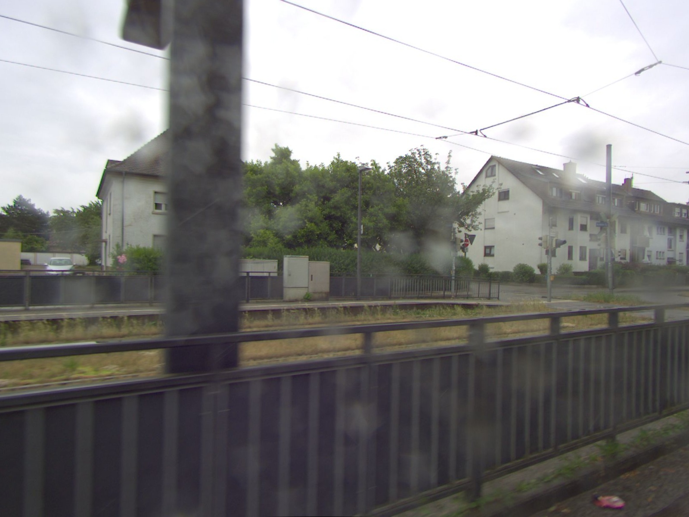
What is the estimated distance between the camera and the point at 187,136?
5.04 ft

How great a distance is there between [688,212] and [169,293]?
7510cm

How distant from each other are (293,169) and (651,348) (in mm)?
22370

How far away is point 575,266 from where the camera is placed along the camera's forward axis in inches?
1666

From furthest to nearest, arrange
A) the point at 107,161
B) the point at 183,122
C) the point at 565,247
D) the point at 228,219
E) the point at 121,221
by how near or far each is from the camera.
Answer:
the point at 565,247
the point at 107,161
the point at 121,221
the point at 228,219
the point at 183,122

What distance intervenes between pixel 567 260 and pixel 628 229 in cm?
1712

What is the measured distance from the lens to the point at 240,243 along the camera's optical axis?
165 cm

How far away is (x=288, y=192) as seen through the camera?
86.7 ft

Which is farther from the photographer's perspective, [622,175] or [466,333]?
[622,175]

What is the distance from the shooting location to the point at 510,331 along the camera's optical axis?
378 inches

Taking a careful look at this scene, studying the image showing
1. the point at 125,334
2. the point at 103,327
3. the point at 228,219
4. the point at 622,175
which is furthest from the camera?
the point at 622,175

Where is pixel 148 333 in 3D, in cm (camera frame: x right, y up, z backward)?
(-385, -142, -811)

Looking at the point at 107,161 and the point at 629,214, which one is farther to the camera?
the point at 629,214

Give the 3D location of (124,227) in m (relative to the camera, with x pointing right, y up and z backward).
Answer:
(-14.52, 1.97, -27.21)

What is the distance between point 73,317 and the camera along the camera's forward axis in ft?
27.2

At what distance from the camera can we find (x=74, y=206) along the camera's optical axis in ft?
204

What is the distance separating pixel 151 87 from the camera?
145 cm

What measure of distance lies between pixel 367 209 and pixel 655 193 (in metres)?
55.5

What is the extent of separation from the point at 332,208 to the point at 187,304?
14181mm

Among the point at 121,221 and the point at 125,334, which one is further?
the point at 121,221

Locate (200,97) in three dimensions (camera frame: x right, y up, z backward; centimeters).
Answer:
(-54, 58, -155)

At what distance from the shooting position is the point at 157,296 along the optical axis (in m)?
11.6

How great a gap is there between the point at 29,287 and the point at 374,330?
333 inches
